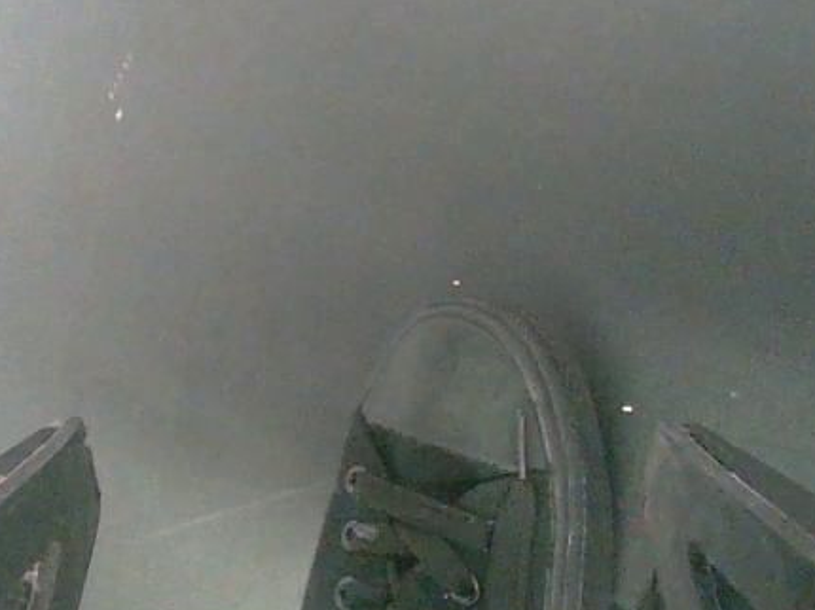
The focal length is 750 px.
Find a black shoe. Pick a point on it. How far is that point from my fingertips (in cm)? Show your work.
Where the fingertips would meet: at (370, 465), depth ≈ 9.6 cm
Black shoe: at (463, 550), depth ≈ 21.4 cm
Ahead = object depth − fingertip depth = 21.4 − 9.6 = 11.8 cm
Right of the fingertips ≈ 3.0 cm
Down from the fingertips ≈ 6.6 cm
Distance = √(ahead² + right² + down²) = √(11.8² + 3.0² + 6.6²) = 13.8 cm
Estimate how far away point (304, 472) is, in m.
0.30
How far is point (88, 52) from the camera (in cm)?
49.8
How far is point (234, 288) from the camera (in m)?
0.35
